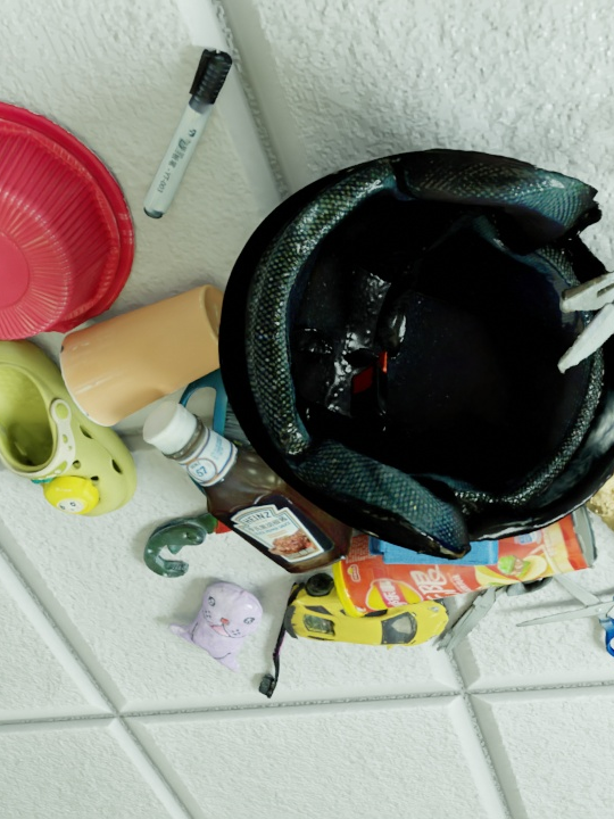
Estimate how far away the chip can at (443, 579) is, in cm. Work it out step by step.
Edges: (333, 580), (592, 529)
Physical size across the line of sight ≈ 22.4 cm
Apparent size = sqrt((592 - 333)^2 + (580 - 529)^2) = 264 px
Focal length ≈ 1040 px
Distance = focal length * physical size / apparent size = 1040 * 22.4 / 264 = 88.2 cm
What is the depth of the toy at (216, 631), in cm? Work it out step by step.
Edges: (170, 625), (236, 668)
Physical size across the line of sight ≈ 7.7 cm
Apparent size = sqrt((236 - 170)^2 + (668 - 625)^2) = 79 px
Distance = focal length * physical size / apparent size = 1040 * 7.7 / 79 = 101.4 cm
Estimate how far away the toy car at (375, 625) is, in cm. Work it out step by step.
Edges: (288, 599), (443, 631)
Physical size across the line of sight ≈ 14.9 cm
Apparent size = sqrt((443 - 288)^2 + (631 - 599)^2) = 158 px
Distance = focal length * physical size / apparent size = 1040 * 14.9 / 158 = 98.1 cm
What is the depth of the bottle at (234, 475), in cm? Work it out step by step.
Edges: (148, 417), (332, 562)
Physical size across the line of sight ≈ 18.2 cm
Apparent size = sqrt((332 - 148)^2 + (562 - 417)^2) = 234 px
Distance = focal length * physical size / apparent size = 1040 * 18.2 / 234 = 80.9 cm
